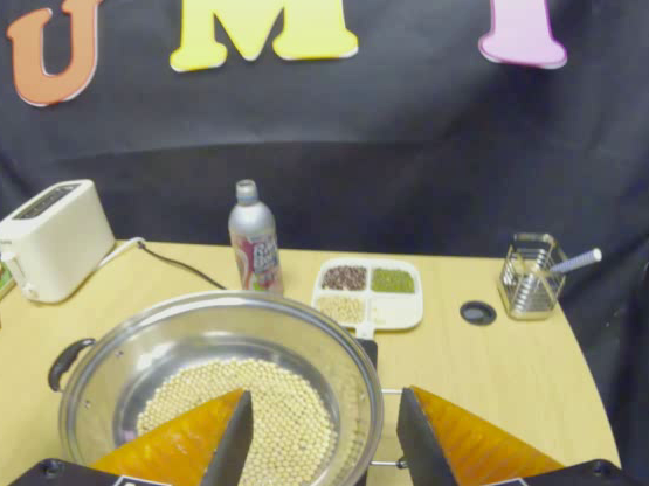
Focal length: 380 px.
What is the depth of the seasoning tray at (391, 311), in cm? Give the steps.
True size ≈ 16.0 cm
Edges: (312, 297), (422, 297)
Apparent size = 422 − 312 = 110 px
Distance from the camera = focal length × true size ÷ apparent size = 380 × 16.0 ÷ 110 = 55.3 cm
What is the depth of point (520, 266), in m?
0.479
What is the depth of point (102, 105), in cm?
62.2
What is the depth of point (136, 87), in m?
0.600
